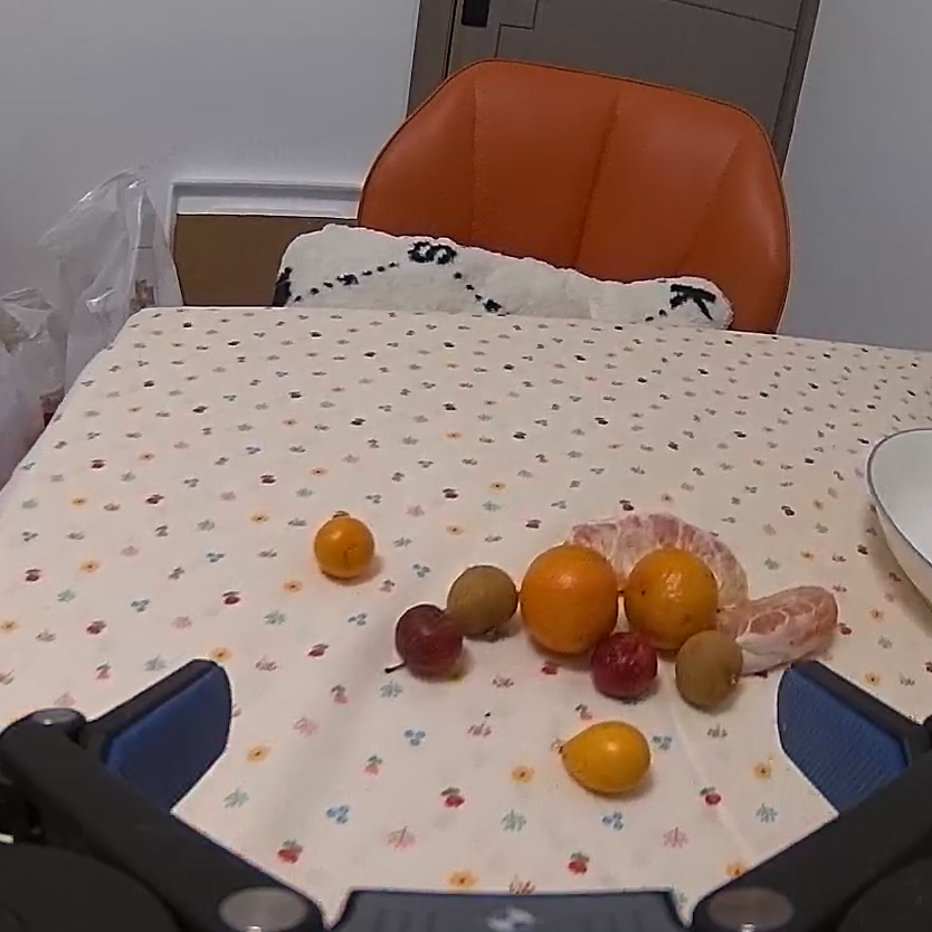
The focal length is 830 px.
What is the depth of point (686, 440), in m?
0.488
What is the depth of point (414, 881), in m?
0.230
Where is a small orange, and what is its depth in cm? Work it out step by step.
Position in the image: (571, 582)
Edge pixels: (569, 544), (569, 655)
Span in the image = 655 - 544 = 111 px
True span ~ 4.2 cm
Distance = focal length * true span / span in the image = 830 * 4.2 / 111 = 31.4 cm
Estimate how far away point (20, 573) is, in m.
0.309
